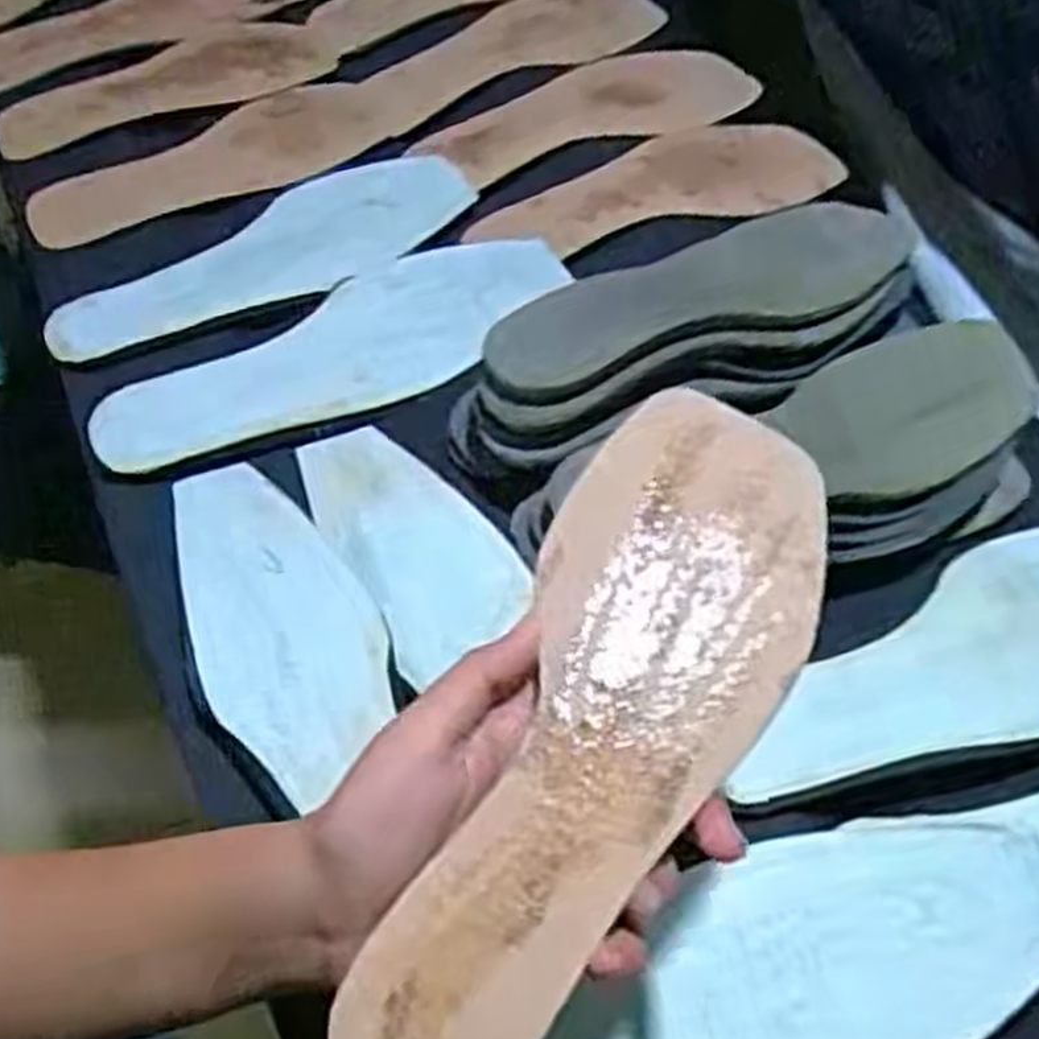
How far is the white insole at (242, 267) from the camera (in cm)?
62.1
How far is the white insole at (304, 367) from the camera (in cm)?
57.5
